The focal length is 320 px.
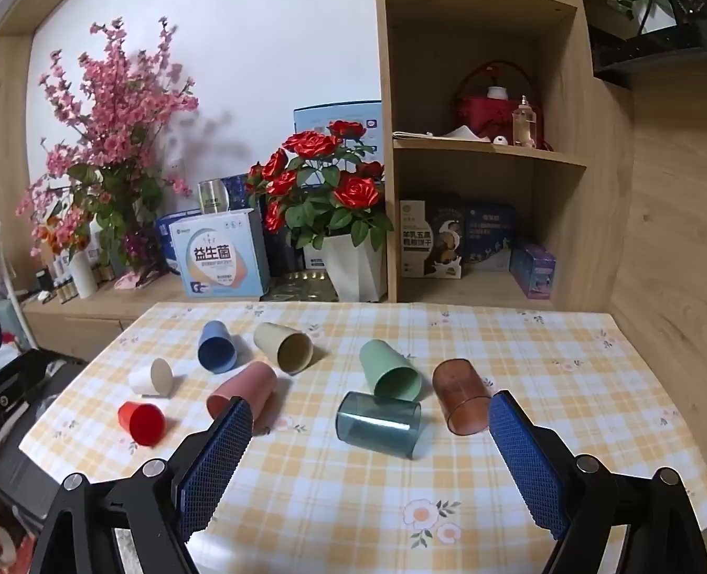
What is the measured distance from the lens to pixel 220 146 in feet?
3.264

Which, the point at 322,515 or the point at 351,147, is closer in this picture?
the point at 322,515

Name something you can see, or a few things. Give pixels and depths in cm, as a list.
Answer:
- checked table (557, 345): 53.1 cm

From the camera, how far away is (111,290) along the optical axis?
42.35 inches

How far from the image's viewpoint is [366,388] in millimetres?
478

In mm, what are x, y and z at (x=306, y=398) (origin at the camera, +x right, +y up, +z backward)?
(-73, -166, -464)

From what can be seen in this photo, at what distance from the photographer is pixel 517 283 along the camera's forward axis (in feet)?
2.729

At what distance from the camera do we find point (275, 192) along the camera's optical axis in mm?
587

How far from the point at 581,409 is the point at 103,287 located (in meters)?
1.658

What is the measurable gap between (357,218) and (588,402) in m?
0.535

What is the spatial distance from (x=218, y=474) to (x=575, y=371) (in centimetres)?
57.5

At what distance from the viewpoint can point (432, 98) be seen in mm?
789

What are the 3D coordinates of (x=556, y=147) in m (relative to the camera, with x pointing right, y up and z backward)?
(0.491, 0.358, -0.632)

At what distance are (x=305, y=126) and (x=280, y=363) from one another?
0.678 meters

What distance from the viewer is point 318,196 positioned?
60.1cm

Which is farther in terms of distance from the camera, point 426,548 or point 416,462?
point 416,462

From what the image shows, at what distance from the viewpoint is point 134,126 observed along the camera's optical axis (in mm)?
761
